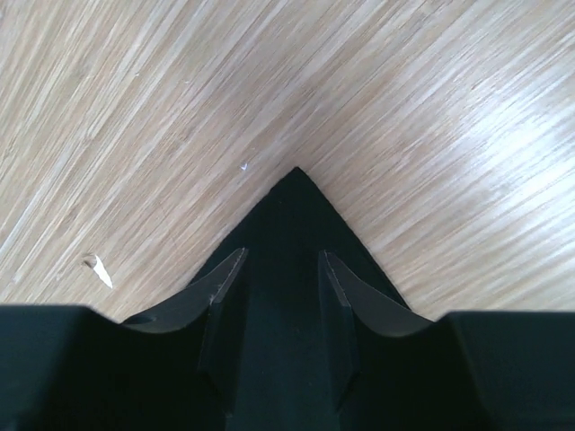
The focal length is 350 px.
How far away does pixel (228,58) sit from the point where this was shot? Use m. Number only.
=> 0.152
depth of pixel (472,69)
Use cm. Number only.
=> 12.8
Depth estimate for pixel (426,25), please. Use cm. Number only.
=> 12.8
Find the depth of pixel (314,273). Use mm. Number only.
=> 168
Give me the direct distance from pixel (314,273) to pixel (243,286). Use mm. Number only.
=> 48
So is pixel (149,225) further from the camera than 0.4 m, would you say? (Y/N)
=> N.
